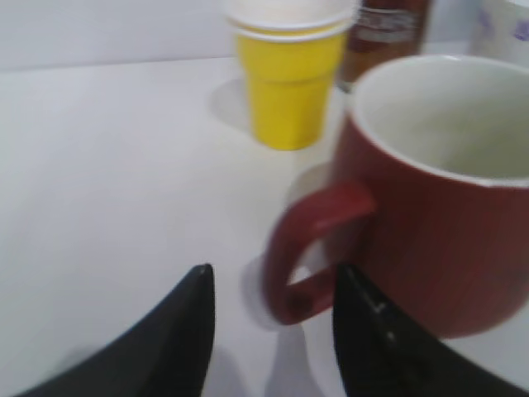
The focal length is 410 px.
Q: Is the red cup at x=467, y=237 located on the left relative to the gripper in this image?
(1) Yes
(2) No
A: 2
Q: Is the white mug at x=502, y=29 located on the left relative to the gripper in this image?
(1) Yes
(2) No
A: 2
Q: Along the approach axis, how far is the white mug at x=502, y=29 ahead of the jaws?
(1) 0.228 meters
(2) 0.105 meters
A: 2
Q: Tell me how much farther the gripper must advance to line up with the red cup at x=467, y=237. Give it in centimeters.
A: 0.5 centimeters.
